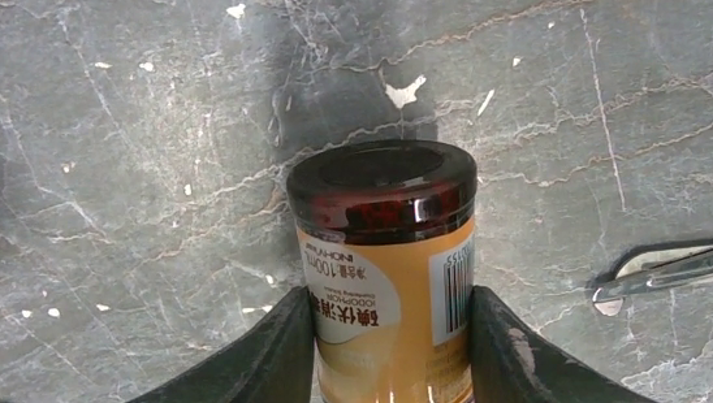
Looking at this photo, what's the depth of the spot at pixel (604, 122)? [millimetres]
157 millimetres.
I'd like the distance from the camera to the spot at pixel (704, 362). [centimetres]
18.9 centimetres.
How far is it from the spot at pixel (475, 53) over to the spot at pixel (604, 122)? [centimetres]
4.3 centimetres.
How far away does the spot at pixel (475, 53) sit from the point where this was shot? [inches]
5.8 inches.
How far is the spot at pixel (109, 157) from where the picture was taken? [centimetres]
15.2 centimetres.
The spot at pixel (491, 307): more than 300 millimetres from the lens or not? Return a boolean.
False
